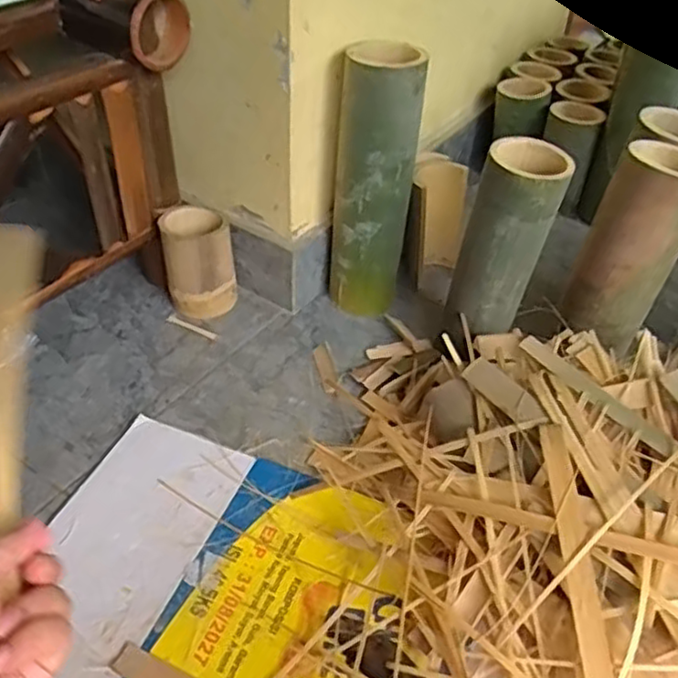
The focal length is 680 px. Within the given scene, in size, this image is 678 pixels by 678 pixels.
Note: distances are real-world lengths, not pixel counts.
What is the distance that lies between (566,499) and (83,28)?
0.708 metres

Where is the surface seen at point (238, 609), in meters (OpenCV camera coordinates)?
(-0.088, 0.239, 0.598)

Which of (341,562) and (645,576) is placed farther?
(341,562)

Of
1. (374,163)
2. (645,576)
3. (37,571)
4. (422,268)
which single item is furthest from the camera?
(422,268)

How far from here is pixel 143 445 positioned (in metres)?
0.724

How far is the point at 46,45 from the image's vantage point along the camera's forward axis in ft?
2.675

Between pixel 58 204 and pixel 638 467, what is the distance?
3.099ft

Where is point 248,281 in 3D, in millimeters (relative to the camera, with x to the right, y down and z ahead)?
(-125, -78, 929)

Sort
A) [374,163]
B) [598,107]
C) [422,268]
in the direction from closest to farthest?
1. [374,163]
2. [422,268]
3. [598,107]

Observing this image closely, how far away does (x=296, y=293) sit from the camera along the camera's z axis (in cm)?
89.6

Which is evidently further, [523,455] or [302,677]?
[523,455]

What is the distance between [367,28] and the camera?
80.9 centimetres

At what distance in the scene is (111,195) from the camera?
0.793 meters

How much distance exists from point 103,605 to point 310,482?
0.731 feet

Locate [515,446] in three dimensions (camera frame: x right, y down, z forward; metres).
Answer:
(0.165, 0.100, 0.630)

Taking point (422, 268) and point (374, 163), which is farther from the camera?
point (422, 268)

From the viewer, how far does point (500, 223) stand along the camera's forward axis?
69.1cm

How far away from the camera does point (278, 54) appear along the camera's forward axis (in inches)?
27.75

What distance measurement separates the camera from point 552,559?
0.561 metres

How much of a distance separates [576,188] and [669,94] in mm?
199

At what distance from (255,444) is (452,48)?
0.712 m

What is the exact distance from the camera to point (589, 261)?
76.4cm

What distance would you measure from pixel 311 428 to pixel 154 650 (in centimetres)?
27.9
